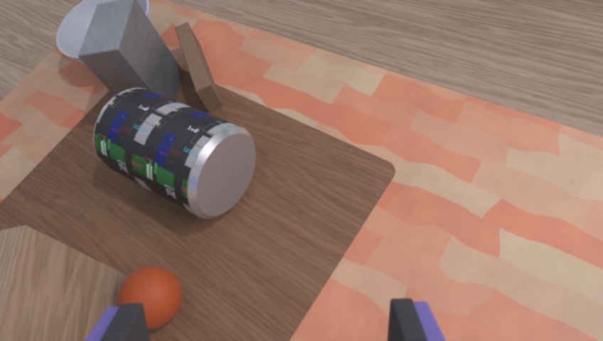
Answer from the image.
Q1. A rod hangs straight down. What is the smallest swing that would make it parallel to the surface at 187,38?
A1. 90°

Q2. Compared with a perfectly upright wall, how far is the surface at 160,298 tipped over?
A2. 39°

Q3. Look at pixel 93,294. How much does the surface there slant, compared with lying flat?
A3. 90°

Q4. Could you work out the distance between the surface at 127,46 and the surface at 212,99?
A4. 0.08 m

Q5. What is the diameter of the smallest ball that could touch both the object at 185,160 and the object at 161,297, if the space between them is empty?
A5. 0.04 m

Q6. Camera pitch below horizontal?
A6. 58°

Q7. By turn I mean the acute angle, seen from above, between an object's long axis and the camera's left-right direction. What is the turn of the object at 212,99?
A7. 69°

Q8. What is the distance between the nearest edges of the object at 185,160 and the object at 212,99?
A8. 0.02 m

